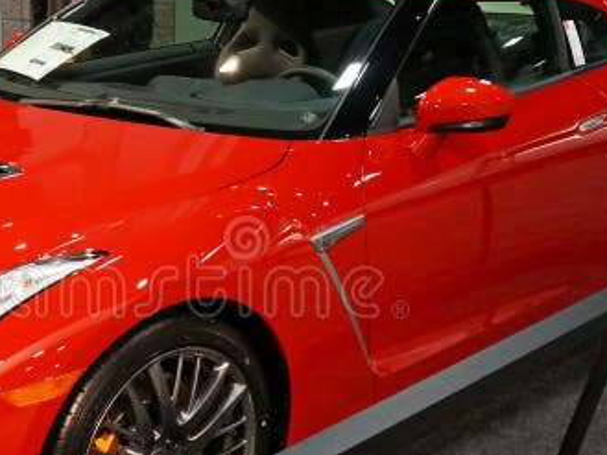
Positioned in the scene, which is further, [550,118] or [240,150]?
[550,118]

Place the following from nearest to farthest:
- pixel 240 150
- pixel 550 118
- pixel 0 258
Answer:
1. pixel 0 258
2. pixel 240 150
3. pixel 550 118

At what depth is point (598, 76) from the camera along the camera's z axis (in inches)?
140

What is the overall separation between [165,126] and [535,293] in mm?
1207

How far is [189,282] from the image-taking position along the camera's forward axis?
2.14m

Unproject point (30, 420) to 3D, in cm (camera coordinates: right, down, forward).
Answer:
(-46, 33, 186)

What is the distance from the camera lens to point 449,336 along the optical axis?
9.59ft

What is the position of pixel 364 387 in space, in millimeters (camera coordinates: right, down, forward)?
(138, 373, 2645)

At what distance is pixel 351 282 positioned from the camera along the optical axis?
8.34 ft

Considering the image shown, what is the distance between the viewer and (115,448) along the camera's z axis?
6.96ft

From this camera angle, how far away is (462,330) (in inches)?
117

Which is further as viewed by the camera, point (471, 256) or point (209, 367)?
point (471, 256)

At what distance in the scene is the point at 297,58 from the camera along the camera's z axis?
2951 millimetres

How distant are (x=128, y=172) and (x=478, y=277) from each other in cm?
104

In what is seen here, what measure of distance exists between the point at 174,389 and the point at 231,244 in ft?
1.03

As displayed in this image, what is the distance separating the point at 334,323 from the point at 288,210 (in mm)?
280

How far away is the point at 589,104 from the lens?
344 cm

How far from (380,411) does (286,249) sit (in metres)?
0.85

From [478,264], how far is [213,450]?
37.2 inches

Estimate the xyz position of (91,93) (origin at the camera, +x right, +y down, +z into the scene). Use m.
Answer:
(-0.56, -0.36, 2.94)

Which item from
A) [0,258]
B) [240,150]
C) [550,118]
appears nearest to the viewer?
[0,258]

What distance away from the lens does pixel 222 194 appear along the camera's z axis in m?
2.34
